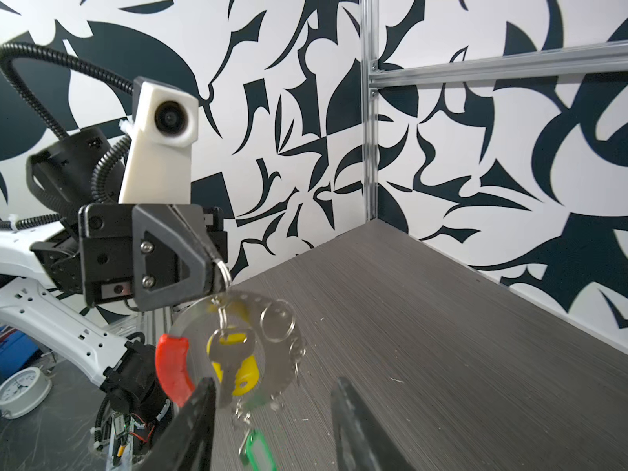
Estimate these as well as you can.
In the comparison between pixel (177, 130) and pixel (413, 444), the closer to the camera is pixel (177, 130).
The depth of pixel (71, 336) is 14 in.
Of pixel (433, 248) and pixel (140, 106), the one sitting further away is pixel (433, 248).
